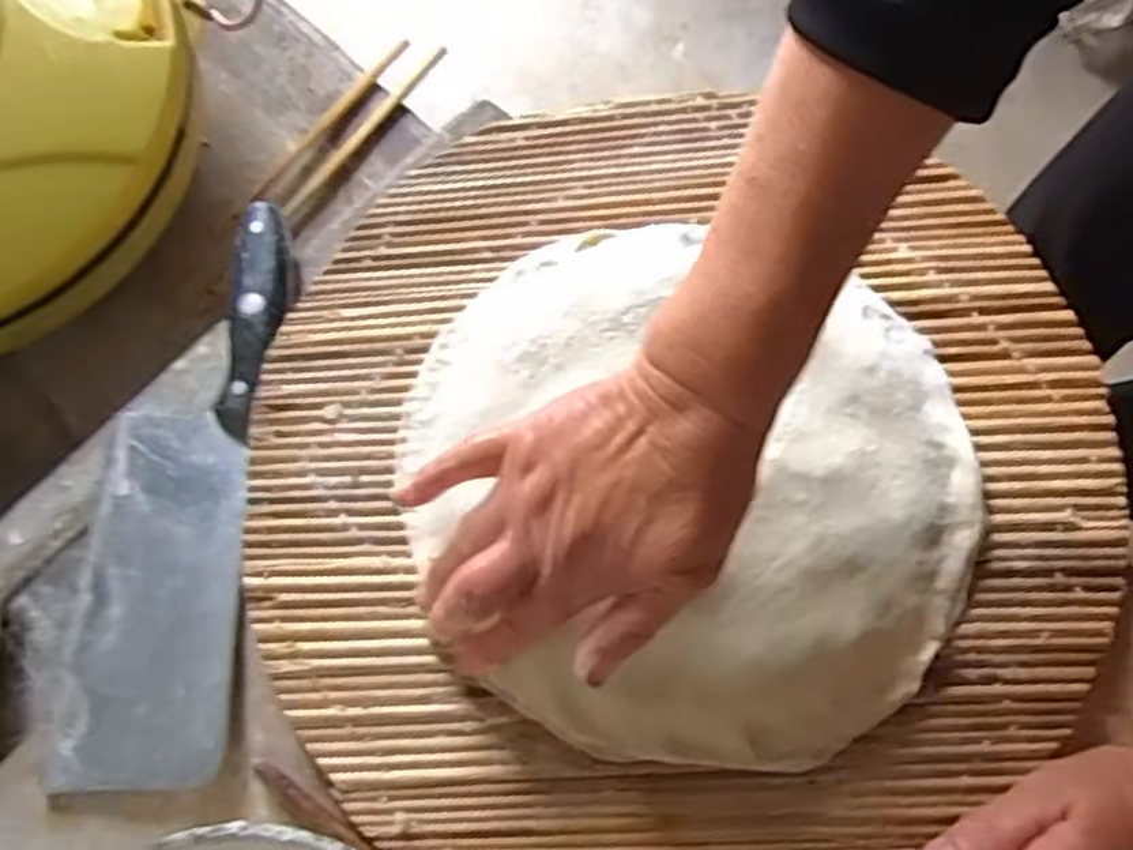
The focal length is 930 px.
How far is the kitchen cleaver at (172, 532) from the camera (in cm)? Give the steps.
Edges: (250, 204), (145, 790)
Physical span ≈ 28.3 cm
Apparent span = √((250 - 145)² + (790 - 204)²) = 595 px
Distance = focal length × physical span / apparent span = 930 × 28.3 / 595 = 44.2 cm
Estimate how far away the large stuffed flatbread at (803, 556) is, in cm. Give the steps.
Edges: (396, 483), (982, 483)
Physical span ≈ 26.1 cm
Apparent span = 982 - 396 = 586 px
Distance = focal length × physical span / apparent span = 930 × 26.1 / 586 = 41.4 cm
